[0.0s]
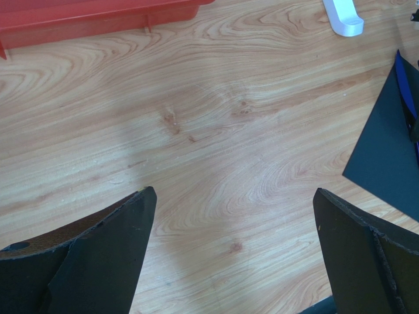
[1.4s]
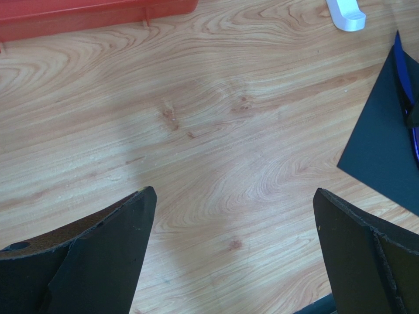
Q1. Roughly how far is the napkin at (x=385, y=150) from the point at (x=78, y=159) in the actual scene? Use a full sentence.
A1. From the napkin at (x=385, y=150) to the point at (x=78, y=159) it is 39.2 cm.

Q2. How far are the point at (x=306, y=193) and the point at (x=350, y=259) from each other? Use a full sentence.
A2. The distance separating the point at (x=306, y=193) and the point at (x=350, y=259) is roughly 27.1 cm.

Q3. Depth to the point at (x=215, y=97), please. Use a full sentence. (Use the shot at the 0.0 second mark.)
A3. From the lens, the point at (x=215, y=97) is about 34.4 cm away.

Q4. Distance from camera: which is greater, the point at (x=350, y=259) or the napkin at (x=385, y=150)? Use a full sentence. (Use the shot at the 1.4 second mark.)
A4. Of the two, the point at (x=350, y=259) and the napkin at (x=385, y=150), the farther is the napkin at (x=385, y=150).

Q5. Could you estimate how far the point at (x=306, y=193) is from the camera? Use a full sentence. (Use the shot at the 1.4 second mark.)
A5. Measured from the camera, the point at (x=306, y=193) is 35.7 cm away.

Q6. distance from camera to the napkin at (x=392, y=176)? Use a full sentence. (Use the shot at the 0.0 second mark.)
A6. The estimated depth of the napkin at (x=392, y=176) from the camera is 38.3 cm.

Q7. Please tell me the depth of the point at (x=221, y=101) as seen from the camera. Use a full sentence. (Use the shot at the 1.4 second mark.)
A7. The point at (x=221, y=101) lies at roughly 33.9 cm from the camera.

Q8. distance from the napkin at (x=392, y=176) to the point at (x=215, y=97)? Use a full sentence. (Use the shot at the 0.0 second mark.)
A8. distance from the napkin at (x=392, y=176) to the point at (x=215, y=97) is roughly 27.6 cm

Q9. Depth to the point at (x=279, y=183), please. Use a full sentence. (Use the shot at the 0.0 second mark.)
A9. The camera sees the point at (x=279, y=183) at a depth of 35.5 cm.

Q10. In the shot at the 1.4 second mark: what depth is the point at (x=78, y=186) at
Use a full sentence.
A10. Measured from the camera, the point at (x=78, y=186) is 31.3 cm away.

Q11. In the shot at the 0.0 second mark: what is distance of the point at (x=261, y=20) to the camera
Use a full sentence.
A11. The z-distance from the camera to the point at (x=261, y=20) is 35.5 cm.

